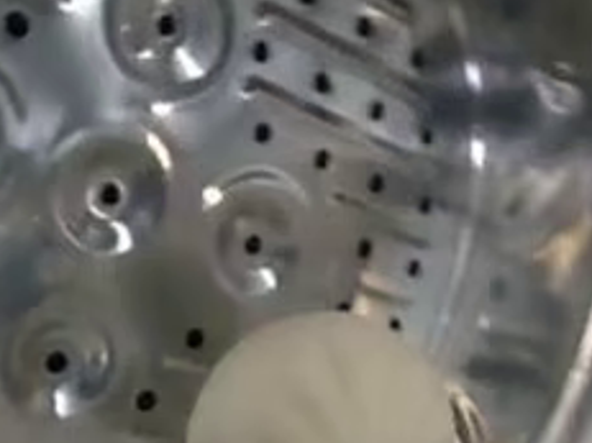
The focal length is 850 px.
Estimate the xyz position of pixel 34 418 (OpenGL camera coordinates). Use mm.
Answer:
(-76, -57, -241)

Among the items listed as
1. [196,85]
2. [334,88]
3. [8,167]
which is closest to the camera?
[8,167]

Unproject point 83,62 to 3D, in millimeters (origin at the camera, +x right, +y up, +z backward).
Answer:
(-60, 44, -242)

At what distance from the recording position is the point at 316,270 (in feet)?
0.953

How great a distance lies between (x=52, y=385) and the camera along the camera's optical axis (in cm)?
24.3

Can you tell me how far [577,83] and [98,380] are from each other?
17.8cm

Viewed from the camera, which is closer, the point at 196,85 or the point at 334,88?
the point at 196,85

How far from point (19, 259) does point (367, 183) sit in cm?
12.4

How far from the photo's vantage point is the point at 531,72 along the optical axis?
0.961 ft

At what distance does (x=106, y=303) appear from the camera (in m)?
0.251

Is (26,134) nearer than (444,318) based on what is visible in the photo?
Yes

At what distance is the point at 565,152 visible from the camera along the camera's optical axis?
28.6 cm

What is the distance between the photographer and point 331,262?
0.294 meters

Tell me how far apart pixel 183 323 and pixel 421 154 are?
10.8 cm

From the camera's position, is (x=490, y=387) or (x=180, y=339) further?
(x=490, y=387)

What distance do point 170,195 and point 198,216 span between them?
1.2 cm

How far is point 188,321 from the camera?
0.266 m

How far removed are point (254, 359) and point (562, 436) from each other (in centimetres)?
11.0

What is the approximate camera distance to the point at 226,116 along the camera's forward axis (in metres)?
0.268

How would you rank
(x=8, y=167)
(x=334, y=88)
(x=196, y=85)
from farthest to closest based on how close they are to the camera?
1. (x=334, y=88)
2. (x=196, y=85)
3. (x=8, y=167)

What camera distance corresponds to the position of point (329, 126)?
290 millimetres

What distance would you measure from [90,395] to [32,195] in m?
0.062

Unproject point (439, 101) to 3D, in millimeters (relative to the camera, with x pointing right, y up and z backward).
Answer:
(52, 43, -310)
